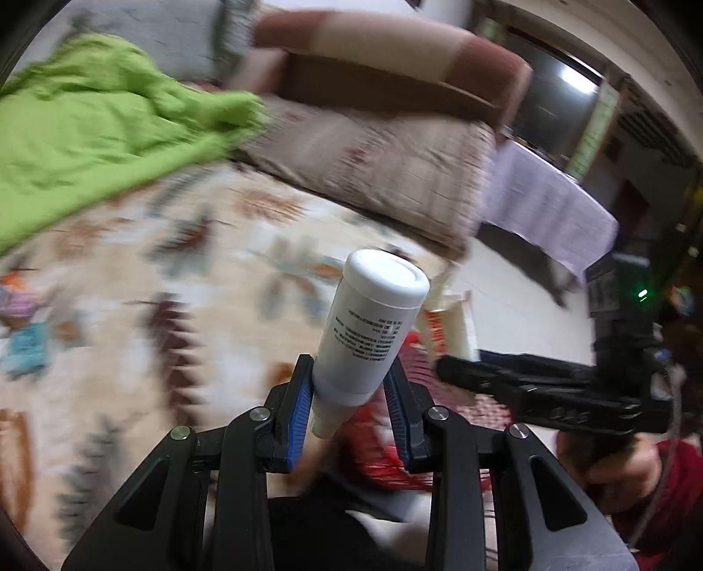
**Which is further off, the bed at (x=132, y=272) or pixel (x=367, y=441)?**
bed at (x=132, y=272)

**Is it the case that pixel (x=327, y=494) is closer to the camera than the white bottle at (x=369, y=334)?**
No.

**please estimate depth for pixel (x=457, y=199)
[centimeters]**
46.1

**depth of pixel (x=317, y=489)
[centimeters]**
18.5

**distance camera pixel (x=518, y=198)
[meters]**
1.429

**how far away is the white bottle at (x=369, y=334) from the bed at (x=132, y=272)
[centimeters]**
33.6

